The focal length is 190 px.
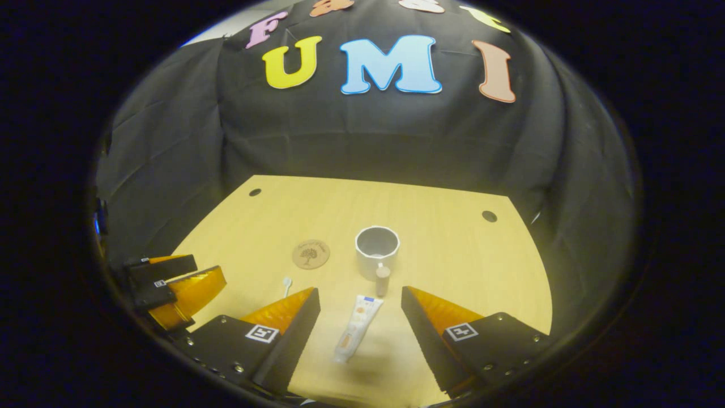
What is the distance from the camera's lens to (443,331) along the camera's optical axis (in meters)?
0.07

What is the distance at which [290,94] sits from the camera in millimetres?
559

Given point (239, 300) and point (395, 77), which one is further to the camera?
point (395, 77)

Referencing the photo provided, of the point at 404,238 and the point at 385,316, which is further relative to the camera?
the point at 404,238

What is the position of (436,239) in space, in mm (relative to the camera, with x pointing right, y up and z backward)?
(177, -84, -410)

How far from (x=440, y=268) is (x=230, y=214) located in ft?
2.18

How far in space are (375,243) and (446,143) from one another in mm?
457

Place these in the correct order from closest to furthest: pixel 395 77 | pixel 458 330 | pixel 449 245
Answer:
1. pixel 458 330
2. pixel 449 245
3. pixel 395 77

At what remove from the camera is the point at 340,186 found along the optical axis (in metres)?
0.65

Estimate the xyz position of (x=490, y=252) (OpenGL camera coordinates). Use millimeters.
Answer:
(308, -120, -354)

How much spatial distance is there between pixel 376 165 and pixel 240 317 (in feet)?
2.18

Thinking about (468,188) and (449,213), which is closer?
(449,213)

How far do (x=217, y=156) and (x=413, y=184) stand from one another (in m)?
0.98

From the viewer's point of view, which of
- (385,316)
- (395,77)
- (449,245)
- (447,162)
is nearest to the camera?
(385,316)

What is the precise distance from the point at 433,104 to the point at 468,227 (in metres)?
0.44

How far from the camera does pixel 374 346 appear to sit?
0.21m

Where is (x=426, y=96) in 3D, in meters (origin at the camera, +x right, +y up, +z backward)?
(0.199, 0.404, -0.451)

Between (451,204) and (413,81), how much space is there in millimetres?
471

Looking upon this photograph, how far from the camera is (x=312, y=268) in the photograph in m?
0.35

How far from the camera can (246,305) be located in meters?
0.26

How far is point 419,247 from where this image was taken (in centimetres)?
39.5

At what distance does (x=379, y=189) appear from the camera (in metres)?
0.62

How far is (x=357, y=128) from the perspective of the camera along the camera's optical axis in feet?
1.93
